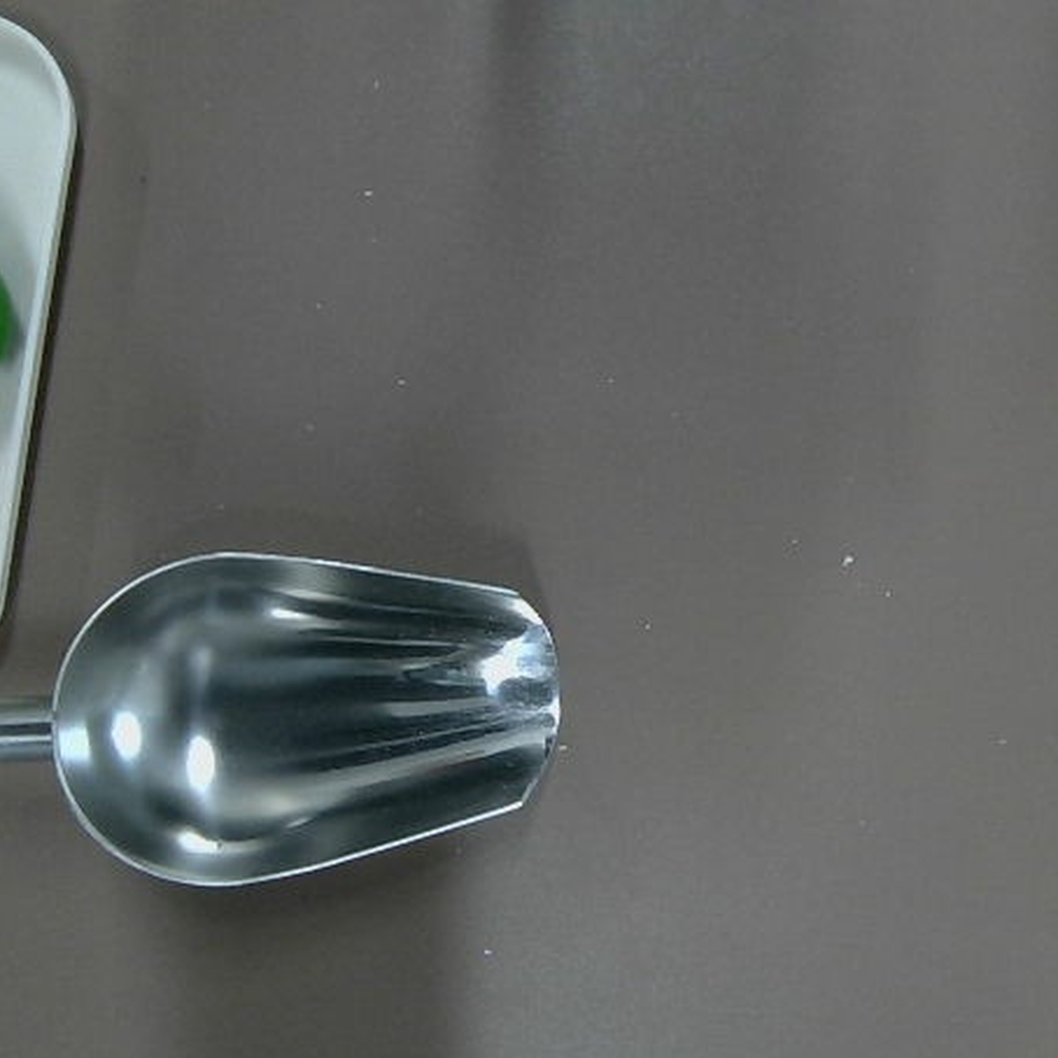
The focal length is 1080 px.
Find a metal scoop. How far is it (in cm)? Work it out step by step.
Pixel: (259, 716)
Edges: (214, 555), (214, 884)
Apparent size = 884 - 555 = 329 px
Physical size ~ 9.7 cm
Depth = focal length * physical size / apparent size = 1080 * 9.7 / 329 = 31.8 cm
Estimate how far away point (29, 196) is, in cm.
35.4
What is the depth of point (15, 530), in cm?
35.1
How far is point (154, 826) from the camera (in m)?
0.318
